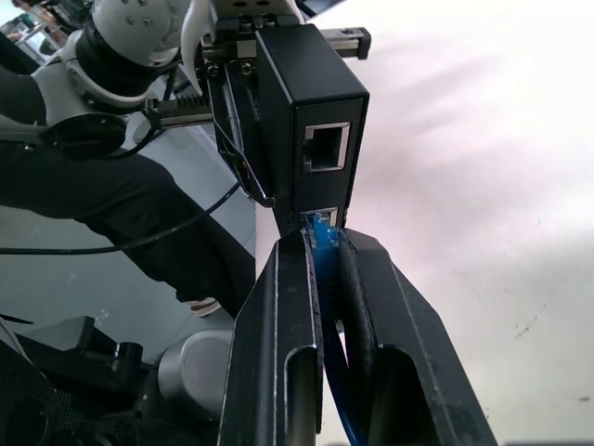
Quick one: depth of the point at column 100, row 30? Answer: 21.5 centimetres, roughly.
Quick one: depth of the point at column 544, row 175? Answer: 20.5 centimetres, roughly.
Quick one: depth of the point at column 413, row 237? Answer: 22.1 centimetres, roughly.
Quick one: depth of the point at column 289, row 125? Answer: 8.4 centimetres, roughly.
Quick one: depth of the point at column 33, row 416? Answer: 20.0 centimetres, roughly.
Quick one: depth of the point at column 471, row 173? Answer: 22.8 centimetres, roughly.
